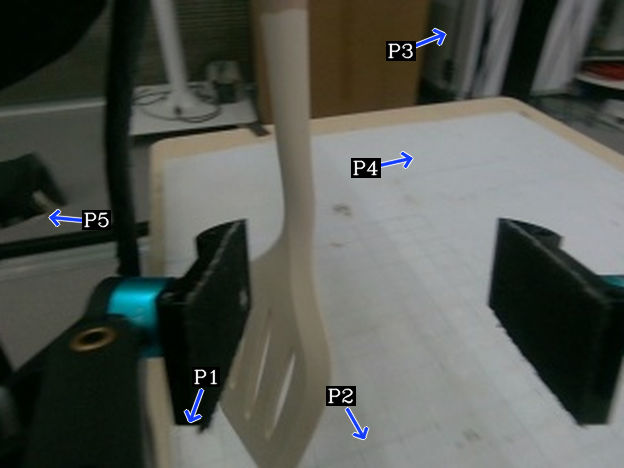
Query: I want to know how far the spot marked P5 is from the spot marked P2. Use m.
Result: About 1.623 m
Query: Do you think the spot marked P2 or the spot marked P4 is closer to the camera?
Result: The spot marked P2
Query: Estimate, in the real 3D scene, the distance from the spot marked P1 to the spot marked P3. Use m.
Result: About 2.333 m
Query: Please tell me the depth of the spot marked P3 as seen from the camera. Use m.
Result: About 2.060 m
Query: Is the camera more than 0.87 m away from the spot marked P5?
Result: Yes
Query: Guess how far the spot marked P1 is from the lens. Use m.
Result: About 0.072 m
